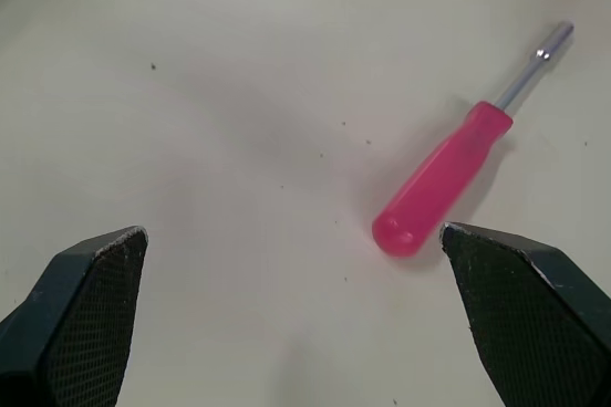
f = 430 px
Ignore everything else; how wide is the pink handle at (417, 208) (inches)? 0.7 inches
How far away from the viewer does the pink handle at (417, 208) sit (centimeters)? 16.2 centimeters
